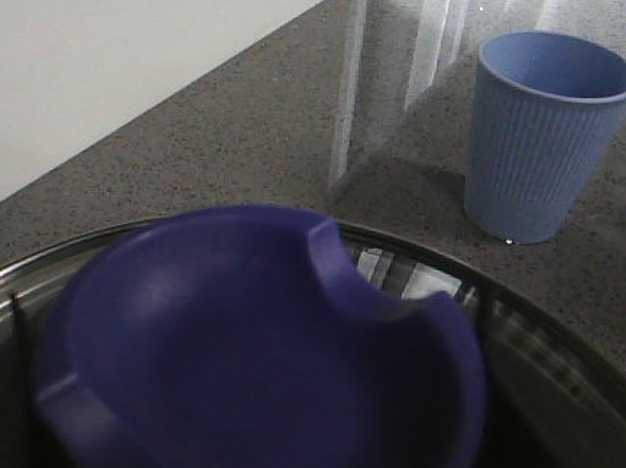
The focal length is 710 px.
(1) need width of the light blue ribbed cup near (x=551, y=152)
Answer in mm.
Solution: 71
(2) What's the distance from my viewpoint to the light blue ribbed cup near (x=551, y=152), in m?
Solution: 0.375
